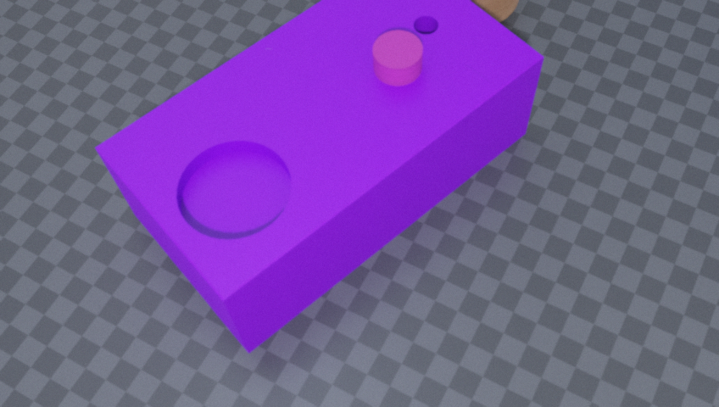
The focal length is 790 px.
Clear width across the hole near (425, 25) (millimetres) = 9 mm
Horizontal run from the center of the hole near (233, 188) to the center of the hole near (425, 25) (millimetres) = 89 mm
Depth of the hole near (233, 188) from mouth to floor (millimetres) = 6 mm
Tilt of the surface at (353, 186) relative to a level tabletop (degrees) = 0°
